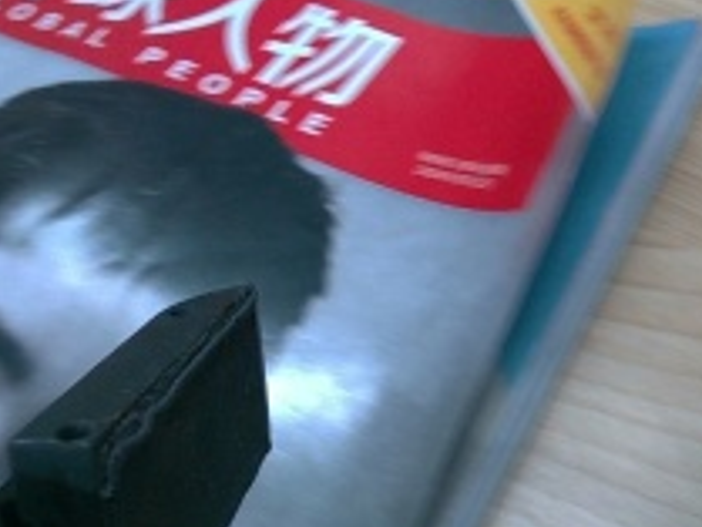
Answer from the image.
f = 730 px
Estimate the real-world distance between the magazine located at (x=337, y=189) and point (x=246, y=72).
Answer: about 2 inches
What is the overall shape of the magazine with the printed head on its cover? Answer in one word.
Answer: Rectangular
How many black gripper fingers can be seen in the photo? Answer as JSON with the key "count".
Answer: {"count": 1}
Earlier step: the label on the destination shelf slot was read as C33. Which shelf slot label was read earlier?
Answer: Slot C33
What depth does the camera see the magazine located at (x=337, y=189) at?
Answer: about 6 inches
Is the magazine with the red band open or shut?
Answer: The magazine is shut, with its cover facing up.
